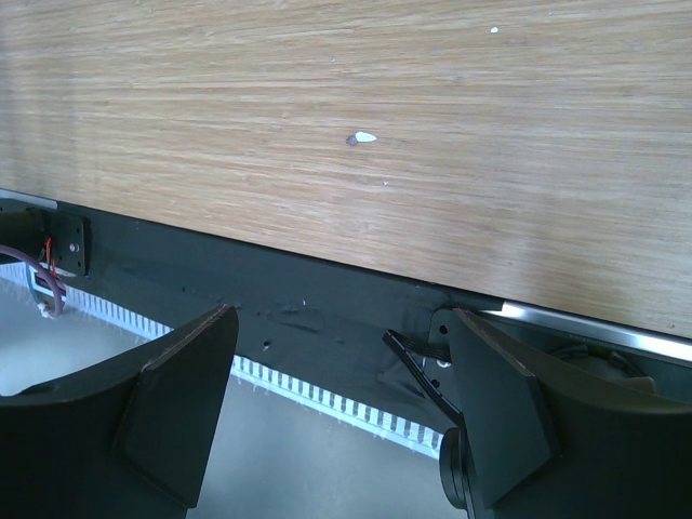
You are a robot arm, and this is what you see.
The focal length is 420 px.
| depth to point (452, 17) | 10.2 inches. |
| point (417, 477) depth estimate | 12.6 inches. |
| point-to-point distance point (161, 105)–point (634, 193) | 15.2 inches. |
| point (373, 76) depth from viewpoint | 11.4 inches. |
